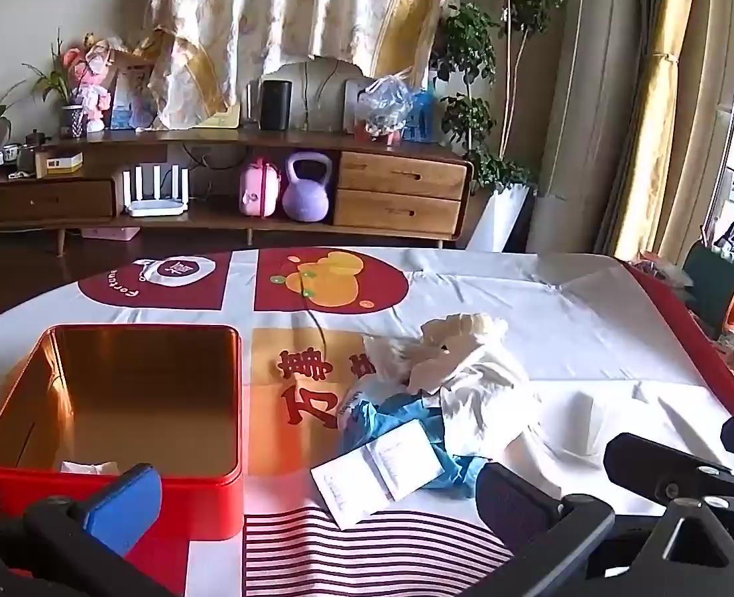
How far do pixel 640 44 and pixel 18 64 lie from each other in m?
2.62

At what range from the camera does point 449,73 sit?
1911 mm

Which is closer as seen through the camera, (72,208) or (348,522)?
(348,522)

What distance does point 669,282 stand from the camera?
780 millimetres

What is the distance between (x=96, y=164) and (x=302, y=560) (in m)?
1.90

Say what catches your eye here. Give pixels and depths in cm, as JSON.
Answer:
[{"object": "white paper packet", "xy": [378, 481], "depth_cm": 35.9}, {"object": "wooden TV cabinet", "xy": [258, 186], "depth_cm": 181.9}, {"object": "white cloth", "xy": [557, 306], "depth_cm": 74.2}, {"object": "red tin box", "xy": [194, 507], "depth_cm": 27.9}]

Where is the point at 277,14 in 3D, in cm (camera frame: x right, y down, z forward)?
(-31.8, -111.5, 169.3)

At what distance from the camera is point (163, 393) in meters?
0.43

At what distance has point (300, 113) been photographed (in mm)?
2052

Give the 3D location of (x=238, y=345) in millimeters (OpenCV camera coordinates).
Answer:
(-108, 39, 408)

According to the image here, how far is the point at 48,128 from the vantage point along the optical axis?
69.25 inches

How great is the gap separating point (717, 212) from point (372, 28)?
5.308ft

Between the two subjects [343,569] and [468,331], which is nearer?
[343,569]

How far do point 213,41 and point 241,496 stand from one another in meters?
1.89

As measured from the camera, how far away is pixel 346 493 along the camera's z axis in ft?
1.13

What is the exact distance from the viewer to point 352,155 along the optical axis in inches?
71.47

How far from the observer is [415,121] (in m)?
1.98

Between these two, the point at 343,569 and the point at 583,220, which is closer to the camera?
the point at 343,569
